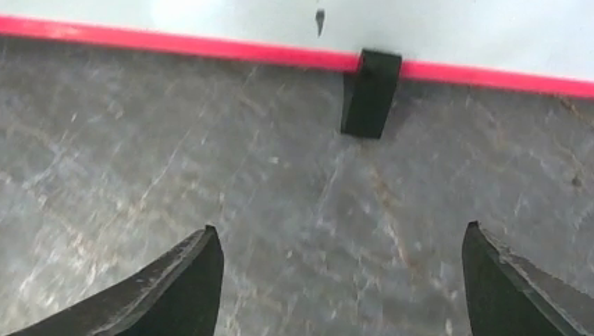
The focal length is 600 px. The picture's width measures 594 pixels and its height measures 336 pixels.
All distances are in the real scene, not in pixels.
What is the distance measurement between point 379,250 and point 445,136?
0.162 feet

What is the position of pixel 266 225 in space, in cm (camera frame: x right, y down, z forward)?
(-1.0, 2.1, 21.5)

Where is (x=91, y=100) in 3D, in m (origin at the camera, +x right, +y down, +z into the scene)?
(-0.073, -0.024, 0.222)

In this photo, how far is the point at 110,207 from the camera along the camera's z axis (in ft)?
0.71

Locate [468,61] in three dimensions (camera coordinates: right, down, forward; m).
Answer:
(0.056, -0.035, 0.193)

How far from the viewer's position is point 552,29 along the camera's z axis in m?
0.19

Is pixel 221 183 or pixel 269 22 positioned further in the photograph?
pixel 221 183

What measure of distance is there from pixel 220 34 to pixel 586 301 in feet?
0.45

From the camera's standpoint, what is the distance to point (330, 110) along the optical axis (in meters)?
0.22

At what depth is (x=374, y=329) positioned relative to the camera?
0.21 m

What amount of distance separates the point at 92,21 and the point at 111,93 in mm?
35

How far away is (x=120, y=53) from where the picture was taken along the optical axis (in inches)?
8.85

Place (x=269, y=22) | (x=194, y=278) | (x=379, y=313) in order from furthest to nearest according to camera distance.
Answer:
(x=379, y=313) → (x=269, y=22) → (x=194, y=278)

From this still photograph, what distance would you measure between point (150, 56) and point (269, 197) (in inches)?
2.66

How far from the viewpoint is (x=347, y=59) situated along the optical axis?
19.4cm

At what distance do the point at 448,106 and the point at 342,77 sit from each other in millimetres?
41

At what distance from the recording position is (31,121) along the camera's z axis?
22.1 cm

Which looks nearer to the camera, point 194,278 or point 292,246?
point 194,278

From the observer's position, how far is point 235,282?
212 mm

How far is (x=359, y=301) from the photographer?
21.1 centimetres

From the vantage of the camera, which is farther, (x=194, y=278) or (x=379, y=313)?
(x=379, y=313)

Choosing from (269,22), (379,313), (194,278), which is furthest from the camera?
(379,313)

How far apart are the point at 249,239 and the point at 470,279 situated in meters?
0.10
